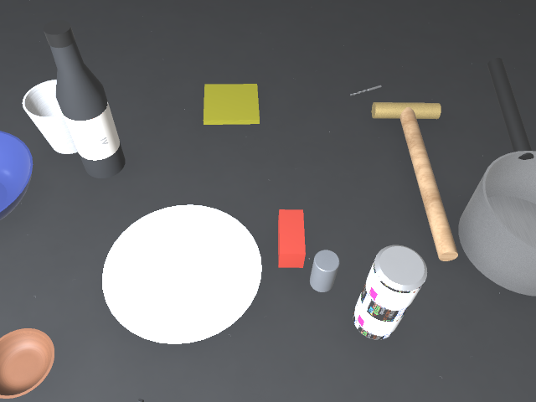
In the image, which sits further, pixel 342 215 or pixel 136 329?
pixel 342 215

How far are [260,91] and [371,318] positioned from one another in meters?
0.47

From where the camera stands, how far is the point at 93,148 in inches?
25.81

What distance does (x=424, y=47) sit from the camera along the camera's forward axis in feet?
3.08

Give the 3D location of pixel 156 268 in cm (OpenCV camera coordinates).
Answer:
(-14.4, 8.7, 61.1)

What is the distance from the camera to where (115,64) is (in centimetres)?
87.3

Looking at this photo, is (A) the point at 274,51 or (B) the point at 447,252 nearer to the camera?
(B) the point at 447,252

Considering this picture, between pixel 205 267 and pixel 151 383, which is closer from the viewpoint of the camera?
pixel 151 383

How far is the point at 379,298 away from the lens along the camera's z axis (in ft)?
1.61

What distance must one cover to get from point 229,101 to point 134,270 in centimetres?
34.2

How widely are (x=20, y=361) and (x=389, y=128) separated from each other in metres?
0.62

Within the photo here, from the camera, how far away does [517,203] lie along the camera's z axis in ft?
2.29

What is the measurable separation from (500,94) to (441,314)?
1.099ft

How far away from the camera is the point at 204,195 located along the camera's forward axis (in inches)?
27.24

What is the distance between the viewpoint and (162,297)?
58.6 centimetres

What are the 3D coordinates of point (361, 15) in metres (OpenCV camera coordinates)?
(0.198, -0.393, 1.002)

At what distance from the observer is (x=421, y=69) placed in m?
0.90
